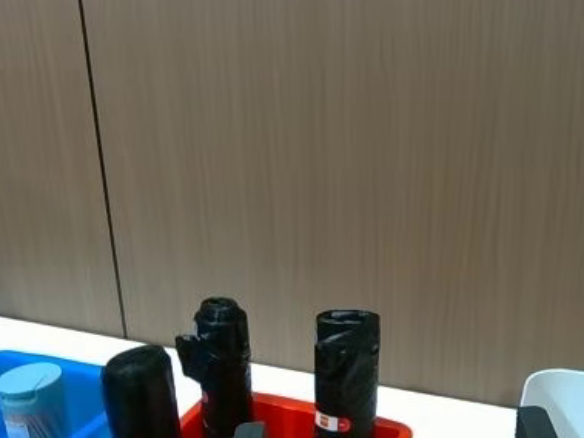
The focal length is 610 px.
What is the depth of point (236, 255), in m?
0.667
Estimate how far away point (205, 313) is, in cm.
45.1
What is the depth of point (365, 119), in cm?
57.7
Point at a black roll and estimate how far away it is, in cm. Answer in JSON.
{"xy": [347, 335], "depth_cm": 41.7}
